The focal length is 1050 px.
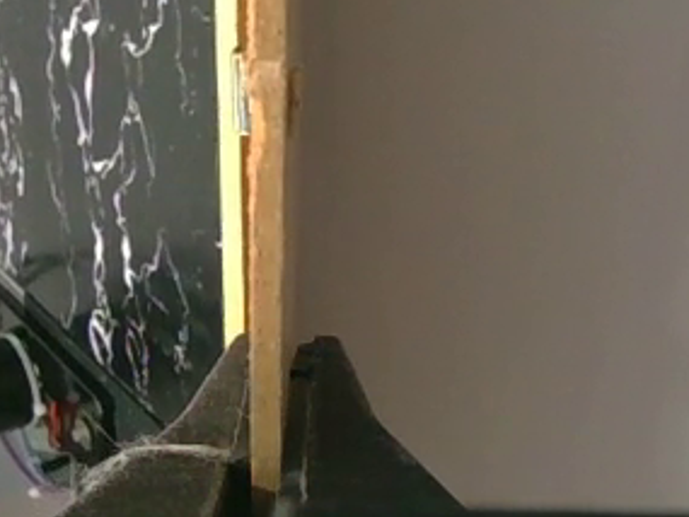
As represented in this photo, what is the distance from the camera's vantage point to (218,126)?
0.448 metres

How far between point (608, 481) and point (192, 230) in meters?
0.236

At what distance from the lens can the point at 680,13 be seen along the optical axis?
276 millimetres

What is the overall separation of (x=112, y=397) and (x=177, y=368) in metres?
0.100

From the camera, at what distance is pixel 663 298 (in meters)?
0.307

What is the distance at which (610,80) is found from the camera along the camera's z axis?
29.8 cm

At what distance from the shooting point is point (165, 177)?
50.0 centimetres

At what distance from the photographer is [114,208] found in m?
0.552

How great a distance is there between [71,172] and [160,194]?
0.103 meters

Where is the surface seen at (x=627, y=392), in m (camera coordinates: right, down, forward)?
(0.087, 0.041, 0.324)

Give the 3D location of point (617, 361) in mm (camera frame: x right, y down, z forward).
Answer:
(84, 31, 324)

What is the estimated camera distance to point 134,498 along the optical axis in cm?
8.6

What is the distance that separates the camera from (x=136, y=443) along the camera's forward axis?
2.007ft

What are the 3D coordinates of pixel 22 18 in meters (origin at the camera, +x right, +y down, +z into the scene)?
(-0.181, -0.135, 0.584)

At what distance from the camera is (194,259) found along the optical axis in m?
0.498

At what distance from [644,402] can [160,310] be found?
28.9cm

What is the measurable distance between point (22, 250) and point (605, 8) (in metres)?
0.483
